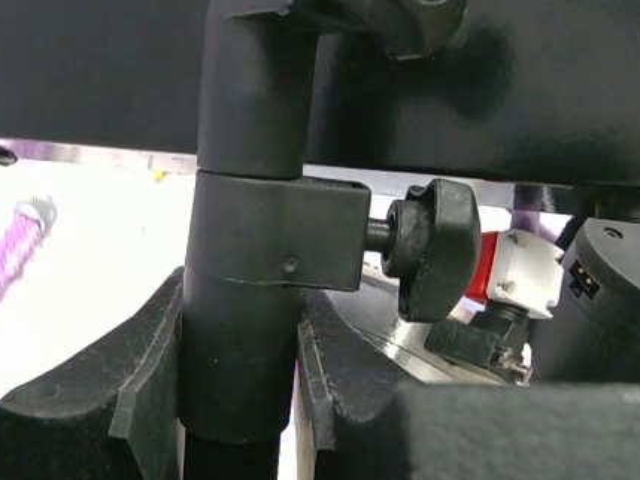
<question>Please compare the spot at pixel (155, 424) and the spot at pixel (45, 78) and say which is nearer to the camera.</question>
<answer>spot at pixel (155, 424)</answer>
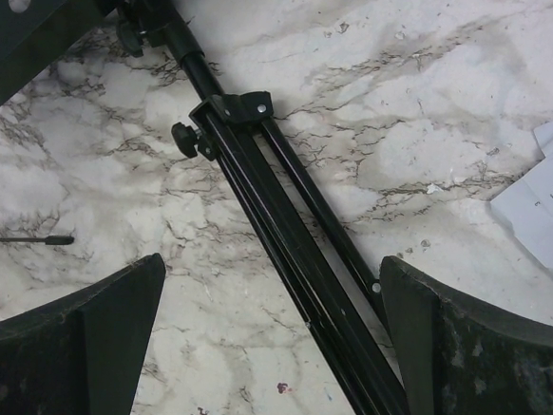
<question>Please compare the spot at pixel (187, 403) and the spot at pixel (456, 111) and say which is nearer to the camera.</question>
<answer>spot at pixel (456, 111)</answer>
